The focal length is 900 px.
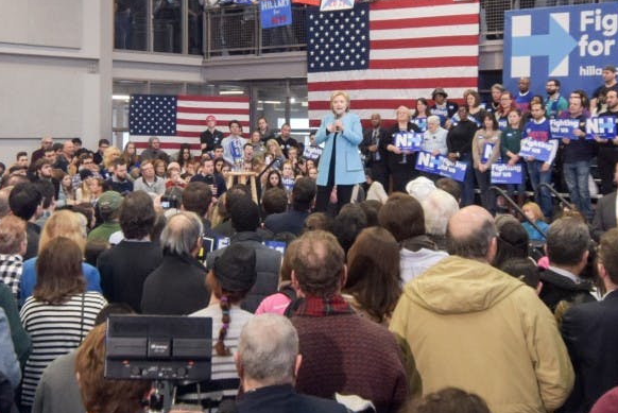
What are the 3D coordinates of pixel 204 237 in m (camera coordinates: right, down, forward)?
(-0.67, 0.20, 5.89)

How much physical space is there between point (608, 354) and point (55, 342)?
7.35ft

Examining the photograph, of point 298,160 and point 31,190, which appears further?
point 298,160

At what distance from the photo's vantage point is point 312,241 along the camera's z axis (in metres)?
3.13

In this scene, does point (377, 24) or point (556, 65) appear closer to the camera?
point (556, 65)

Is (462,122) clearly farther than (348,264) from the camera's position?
Yes

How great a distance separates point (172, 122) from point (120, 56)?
1898 millimetres

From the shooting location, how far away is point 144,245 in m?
5.05

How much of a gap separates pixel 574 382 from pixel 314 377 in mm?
983

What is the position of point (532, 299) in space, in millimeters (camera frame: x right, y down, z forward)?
(782, 328, 3106)

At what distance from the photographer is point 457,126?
1296 cm

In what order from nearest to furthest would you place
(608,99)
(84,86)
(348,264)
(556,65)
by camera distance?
(348,264)
(608,99)
(556,65)
(84,86)

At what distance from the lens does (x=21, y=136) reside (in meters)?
18.6

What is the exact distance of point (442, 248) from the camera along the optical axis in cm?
458

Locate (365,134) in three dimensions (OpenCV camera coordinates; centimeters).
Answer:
(93, -119, 1468)

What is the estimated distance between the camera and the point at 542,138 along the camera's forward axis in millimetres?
11993

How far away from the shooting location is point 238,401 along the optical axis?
2.53 meters

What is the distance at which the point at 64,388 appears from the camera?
3108 mm

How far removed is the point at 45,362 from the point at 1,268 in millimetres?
976

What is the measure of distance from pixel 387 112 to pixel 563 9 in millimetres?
3849

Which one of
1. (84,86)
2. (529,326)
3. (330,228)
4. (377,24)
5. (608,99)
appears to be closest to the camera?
(529,326)

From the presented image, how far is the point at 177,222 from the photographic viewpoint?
14.1 feet

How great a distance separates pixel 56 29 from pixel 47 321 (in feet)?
52.9
